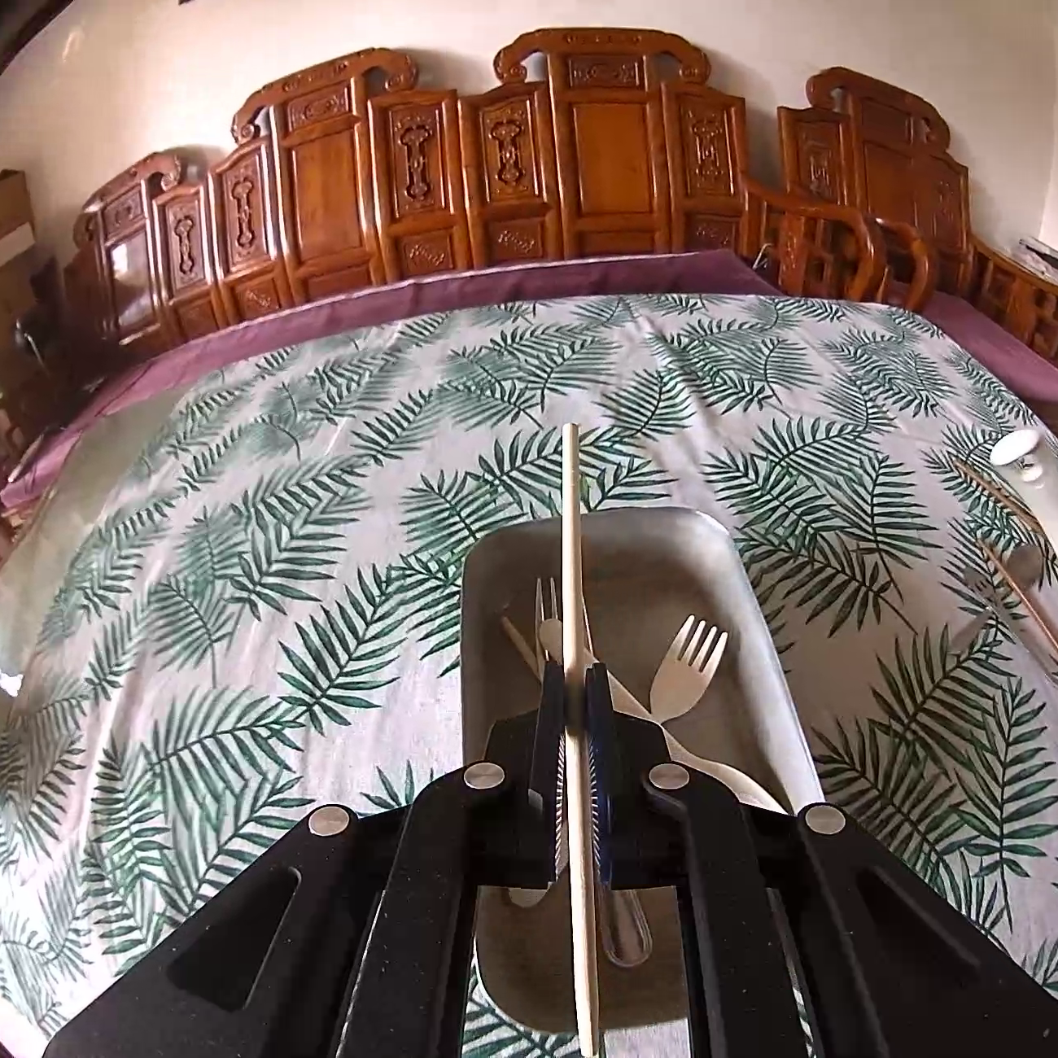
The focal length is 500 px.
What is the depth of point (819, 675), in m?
0.23
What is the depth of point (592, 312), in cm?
53.4
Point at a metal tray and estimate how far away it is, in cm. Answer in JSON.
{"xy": [659, 567], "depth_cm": 25.6}
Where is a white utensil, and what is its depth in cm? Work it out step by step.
Location: (687, 670)
Opposite edges: (661, 661), (708, 684)
Span in the image = sqrt((708 - 661)**2 + (684 - 661)**2) = 52 px
Physical span ~ 2.5 cm
Depth = focal length * physical span / span in the image = 500 * 2.5 / 52 = 24.0 cm
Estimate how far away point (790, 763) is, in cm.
16.8
